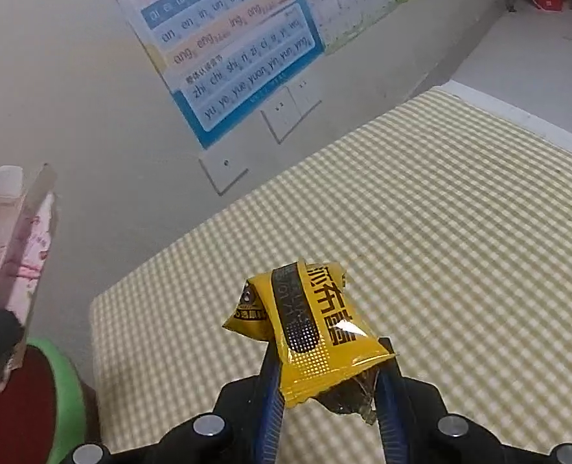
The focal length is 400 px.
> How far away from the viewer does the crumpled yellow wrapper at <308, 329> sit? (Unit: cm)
About 10.8 centimeters.
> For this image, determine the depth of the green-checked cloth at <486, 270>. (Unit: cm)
About 25.5 centimeters.
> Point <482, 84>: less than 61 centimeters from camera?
No.
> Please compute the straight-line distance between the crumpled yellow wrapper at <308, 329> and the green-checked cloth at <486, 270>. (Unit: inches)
About 7.9 inches.
